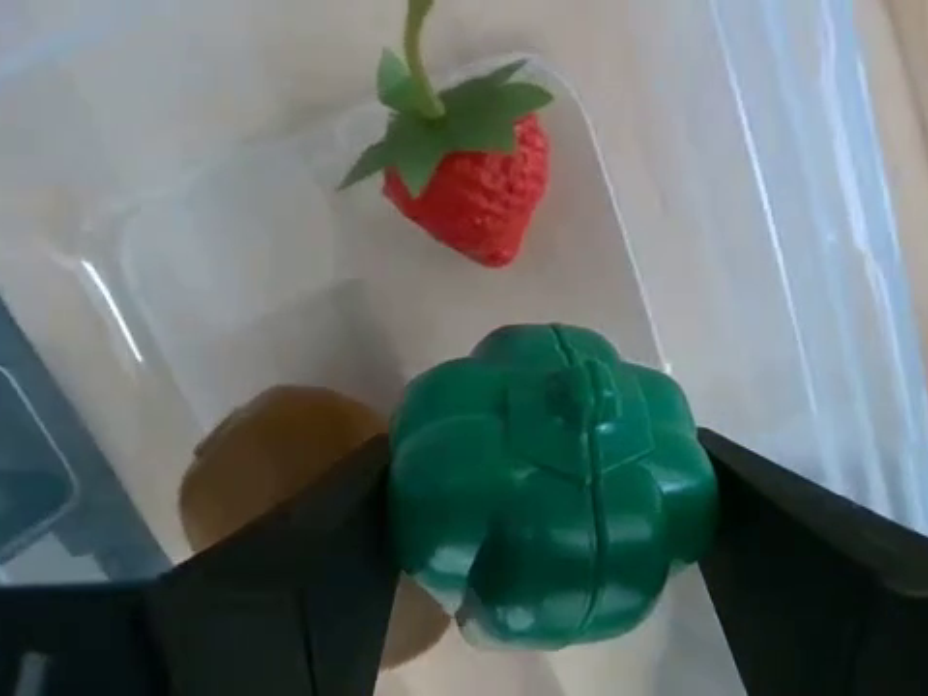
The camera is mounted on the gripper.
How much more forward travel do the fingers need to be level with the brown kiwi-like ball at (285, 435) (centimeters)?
1.4 centimeters
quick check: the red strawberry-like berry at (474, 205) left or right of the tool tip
left
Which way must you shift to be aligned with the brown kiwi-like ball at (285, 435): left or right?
left
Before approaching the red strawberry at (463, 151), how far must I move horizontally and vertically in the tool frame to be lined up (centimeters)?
1.6 centimeters to the left / 4.9 centimeters up
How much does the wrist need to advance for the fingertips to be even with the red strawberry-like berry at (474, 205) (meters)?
0.020 meters
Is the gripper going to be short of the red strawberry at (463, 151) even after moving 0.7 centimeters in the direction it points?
yep
